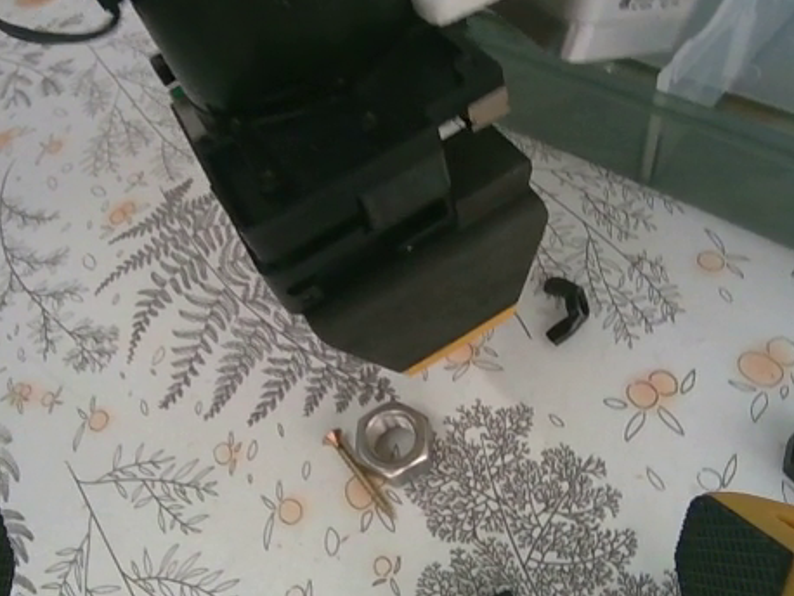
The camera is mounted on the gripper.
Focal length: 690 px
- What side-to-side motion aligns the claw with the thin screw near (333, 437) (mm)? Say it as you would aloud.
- Left by three millimetres.
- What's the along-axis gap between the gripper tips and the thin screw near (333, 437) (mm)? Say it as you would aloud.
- One hundred eighteen millimetres.
